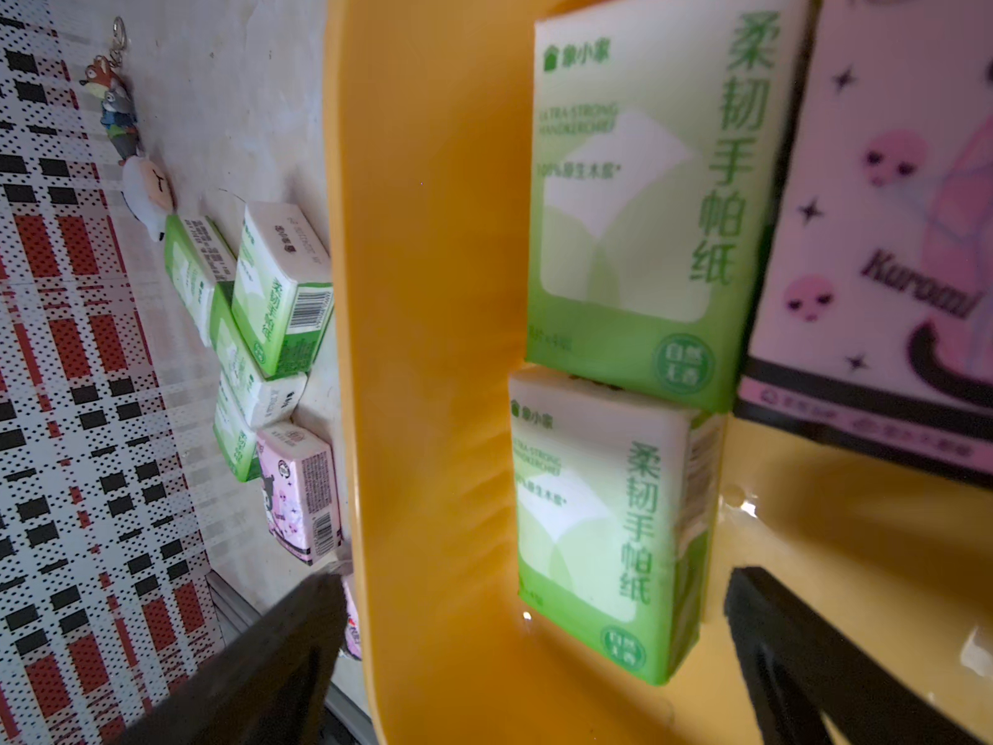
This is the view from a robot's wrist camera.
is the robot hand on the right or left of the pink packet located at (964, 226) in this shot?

left

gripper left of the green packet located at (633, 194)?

Yes.

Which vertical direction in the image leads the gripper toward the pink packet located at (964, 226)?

up

